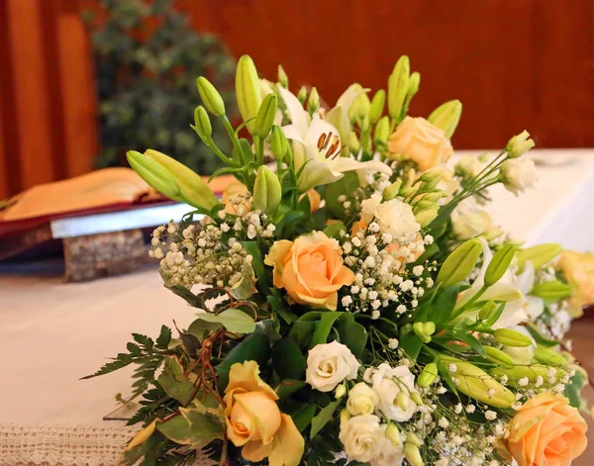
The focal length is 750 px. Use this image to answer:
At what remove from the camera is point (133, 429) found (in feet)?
1.99

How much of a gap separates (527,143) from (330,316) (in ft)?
0.94

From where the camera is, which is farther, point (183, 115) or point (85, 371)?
point (183, 115)

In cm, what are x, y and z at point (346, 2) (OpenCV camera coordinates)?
(24, -112, 365)

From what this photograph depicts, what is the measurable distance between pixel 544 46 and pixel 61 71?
2.21m

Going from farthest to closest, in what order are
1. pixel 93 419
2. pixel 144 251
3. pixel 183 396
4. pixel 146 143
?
pixel 146 143
pixel 144 251
pixel 93 419
pixel 183 396

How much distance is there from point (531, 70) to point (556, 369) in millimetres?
3085

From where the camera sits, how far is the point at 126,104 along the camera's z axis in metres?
3.34

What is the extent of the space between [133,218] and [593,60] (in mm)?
2746

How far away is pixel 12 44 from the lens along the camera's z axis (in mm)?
3240

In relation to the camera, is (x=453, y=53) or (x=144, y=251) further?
(x=453, y=53)

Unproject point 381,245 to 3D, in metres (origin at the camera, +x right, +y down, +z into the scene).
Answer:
(0.07, 0.01, 0.60)

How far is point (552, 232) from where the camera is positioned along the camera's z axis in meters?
1.47

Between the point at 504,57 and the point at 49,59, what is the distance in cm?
209

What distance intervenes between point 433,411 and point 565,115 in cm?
315

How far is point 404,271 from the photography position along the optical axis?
0.59m

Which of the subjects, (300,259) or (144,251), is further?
(144,251)

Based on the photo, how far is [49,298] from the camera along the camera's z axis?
3.54ft

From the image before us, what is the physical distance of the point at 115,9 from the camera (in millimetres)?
3322

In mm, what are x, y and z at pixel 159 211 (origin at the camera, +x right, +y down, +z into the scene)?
(-215, -34, 1172)

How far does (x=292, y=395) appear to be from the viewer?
1.79 ft

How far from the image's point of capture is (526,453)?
1.74ft

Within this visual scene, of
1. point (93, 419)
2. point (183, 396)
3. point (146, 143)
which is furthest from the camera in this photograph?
point (146, 143)
